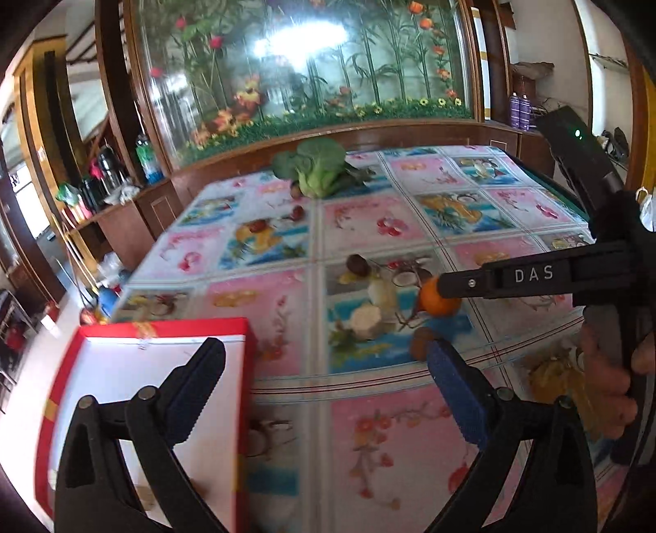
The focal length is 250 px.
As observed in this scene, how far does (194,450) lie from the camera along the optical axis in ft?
0.428

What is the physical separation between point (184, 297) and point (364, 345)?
0.727 feet

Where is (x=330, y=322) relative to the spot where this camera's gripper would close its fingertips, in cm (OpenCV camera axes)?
(0.5, 1.1, 8.5)

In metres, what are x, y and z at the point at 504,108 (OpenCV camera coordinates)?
(1.085, -0.981, 0.989)

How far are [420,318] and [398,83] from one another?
134.6 cm

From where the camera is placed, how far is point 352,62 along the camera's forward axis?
3.098 ft

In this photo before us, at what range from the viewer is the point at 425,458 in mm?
116

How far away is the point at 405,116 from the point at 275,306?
4.221 ft

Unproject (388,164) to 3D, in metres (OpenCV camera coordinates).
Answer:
(0.130, -0.217, 0.475)

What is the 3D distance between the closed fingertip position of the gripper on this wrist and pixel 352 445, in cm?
7.9

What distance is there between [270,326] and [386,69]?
137.5cm

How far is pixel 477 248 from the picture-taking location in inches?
9.93

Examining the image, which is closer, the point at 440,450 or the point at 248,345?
the point at 440,450

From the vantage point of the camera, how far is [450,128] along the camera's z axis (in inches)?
42.00

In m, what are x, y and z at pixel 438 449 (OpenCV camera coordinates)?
(0.071, 0.113, 0.118)

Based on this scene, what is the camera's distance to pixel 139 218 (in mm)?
1118

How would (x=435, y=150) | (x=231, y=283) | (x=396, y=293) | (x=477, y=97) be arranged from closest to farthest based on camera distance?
(x=396, y=293) → (x=231, y=283) → (x=435, y=150) → (x=477, y=97)

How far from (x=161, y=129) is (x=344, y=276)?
4.716 ft

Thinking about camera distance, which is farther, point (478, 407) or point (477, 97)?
point (477, 97)

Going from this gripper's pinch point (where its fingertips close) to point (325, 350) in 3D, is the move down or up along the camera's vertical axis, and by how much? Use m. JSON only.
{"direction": "down", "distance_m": 0.029}

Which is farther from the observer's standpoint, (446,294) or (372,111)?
(372,111)

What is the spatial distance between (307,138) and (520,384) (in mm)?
1229

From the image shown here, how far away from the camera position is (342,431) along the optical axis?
0.142 meters

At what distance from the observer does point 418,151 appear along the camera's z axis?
1.649 feet

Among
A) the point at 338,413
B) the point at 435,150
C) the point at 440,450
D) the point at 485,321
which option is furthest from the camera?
the point at 435,150

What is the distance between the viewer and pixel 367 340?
19.6cm

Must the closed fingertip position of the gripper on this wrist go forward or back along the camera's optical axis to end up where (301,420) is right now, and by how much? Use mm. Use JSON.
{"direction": "forward", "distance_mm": 21}
